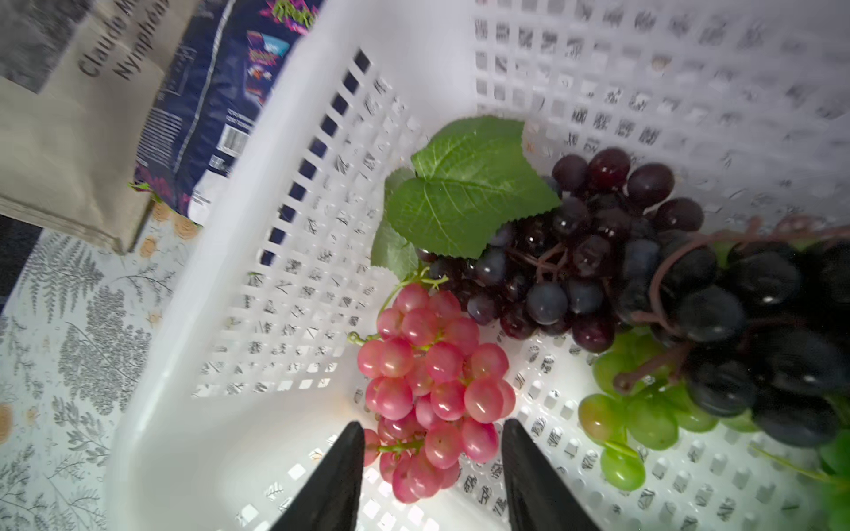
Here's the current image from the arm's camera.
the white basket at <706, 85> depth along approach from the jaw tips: 0.07m.
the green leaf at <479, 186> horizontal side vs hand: Right.
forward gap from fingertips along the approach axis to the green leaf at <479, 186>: 0.08m.
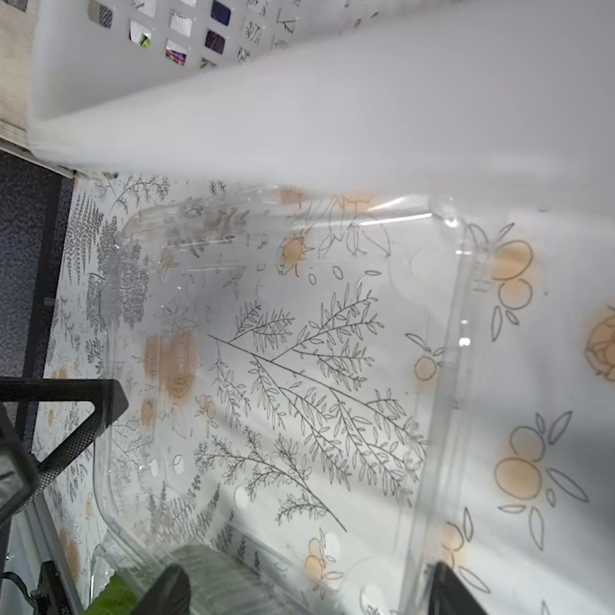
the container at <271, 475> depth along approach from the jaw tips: 0.09m.
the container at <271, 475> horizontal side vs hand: Left.
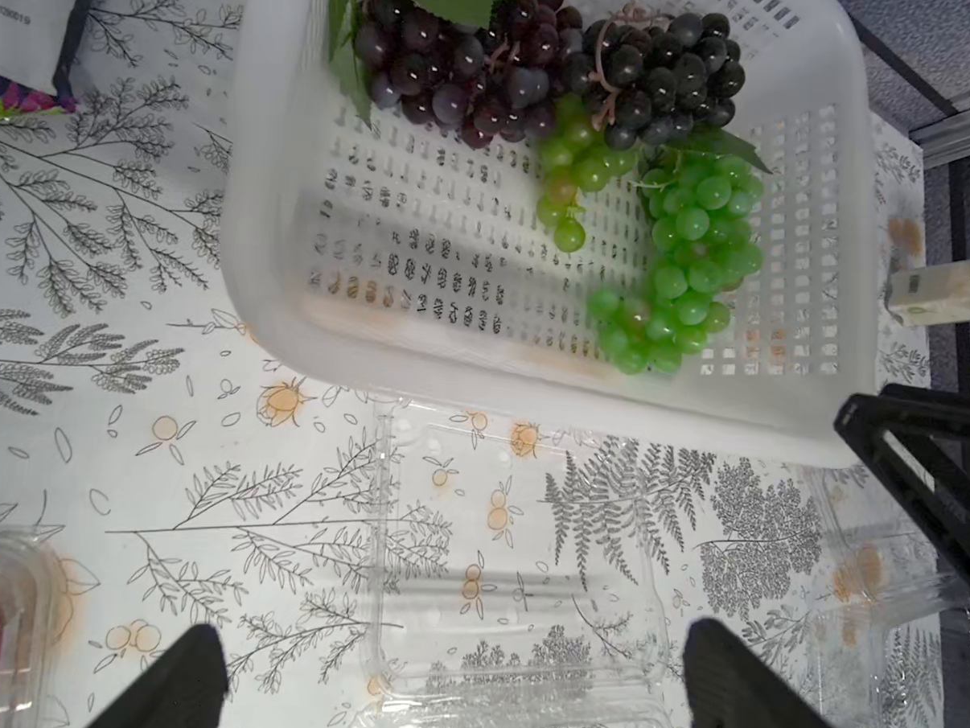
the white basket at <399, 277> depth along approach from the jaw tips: 0.20m.
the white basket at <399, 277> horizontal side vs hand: Left.
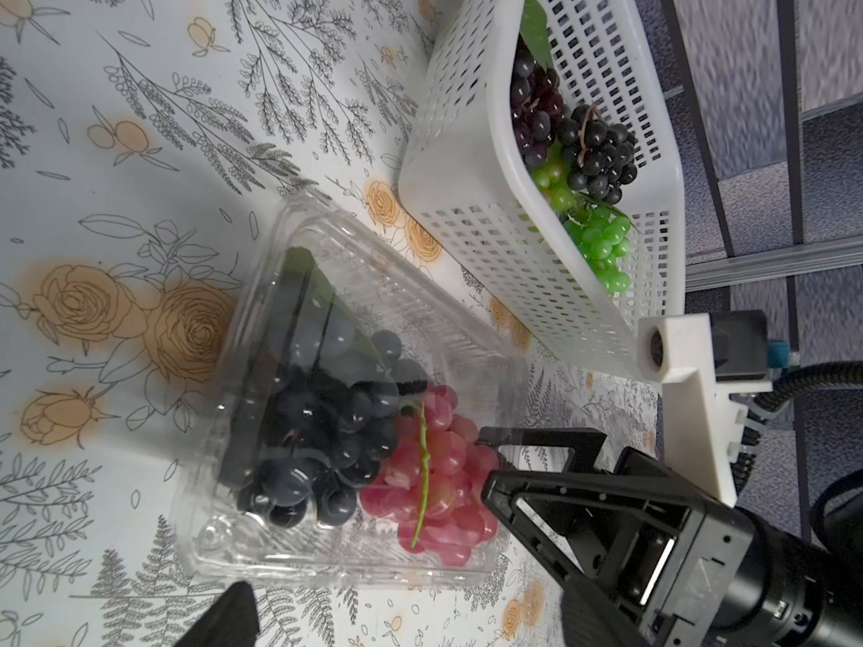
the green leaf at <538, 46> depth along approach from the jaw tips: 0.30m.
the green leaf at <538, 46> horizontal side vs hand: Right.
